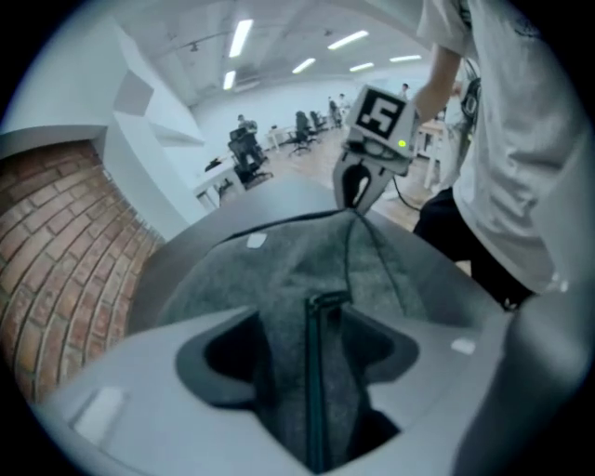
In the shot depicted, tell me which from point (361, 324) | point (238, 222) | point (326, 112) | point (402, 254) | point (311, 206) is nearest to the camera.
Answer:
point (361, 324)

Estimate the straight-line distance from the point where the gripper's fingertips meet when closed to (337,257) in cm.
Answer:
4.5

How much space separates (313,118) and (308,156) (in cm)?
239.4

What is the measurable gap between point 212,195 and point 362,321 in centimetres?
275.4

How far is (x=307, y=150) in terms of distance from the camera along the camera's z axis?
3.436 meters

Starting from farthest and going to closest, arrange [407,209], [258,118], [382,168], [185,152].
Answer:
1. [258,118]
2. [185,152]
3. [407,209]
4. [382,168]

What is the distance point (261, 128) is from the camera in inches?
148.77

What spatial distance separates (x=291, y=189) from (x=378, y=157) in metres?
0.335

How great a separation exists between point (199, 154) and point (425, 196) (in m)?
4.131

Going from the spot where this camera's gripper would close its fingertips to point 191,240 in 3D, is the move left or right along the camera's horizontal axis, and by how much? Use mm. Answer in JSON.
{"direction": "left", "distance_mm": 387}

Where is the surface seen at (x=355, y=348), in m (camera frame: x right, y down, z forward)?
(0.033, 0.064, 0.066)

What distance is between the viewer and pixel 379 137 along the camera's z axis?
0.137 m

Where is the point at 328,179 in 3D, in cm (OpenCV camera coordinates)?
(45.8, -89.7, 202.6)

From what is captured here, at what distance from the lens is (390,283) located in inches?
4.12

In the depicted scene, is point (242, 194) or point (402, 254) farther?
point (242, 194)

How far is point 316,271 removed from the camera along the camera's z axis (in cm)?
11.2

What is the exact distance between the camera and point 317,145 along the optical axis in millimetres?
3512

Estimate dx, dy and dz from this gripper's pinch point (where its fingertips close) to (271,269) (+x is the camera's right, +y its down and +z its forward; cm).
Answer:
(-3.1, -2.7, 0.5)

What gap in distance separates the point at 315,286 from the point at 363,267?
4.5 cm

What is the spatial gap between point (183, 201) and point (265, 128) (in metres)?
4.567

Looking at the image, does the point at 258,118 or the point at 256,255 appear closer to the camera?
the point at 256,255

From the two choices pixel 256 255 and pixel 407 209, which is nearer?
pixel 256 255

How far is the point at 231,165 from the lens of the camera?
4.055ft

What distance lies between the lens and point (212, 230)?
16.92 inches

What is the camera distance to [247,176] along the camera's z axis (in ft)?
8.576

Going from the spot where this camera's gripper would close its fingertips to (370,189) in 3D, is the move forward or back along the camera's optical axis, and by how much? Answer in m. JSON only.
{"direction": "forward", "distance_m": 0.077}

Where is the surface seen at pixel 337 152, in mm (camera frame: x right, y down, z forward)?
(854, -1933, 2779)
